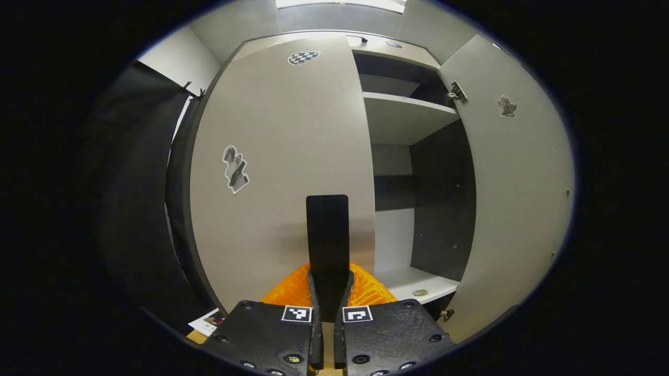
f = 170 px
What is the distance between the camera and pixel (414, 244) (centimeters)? 50.0 cm.
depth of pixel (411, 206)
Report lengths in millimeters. 516 mm or so.
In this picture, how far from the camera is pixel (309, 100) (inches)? It's 7.1 in away.
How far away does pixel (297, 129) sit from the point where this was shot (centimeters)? The camera is 17.8 cm from pixel (297, 129).
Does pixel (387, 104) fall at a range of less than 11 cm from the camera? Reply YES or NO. NO
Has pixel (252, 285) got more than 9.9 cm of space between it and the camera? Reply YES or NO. YES
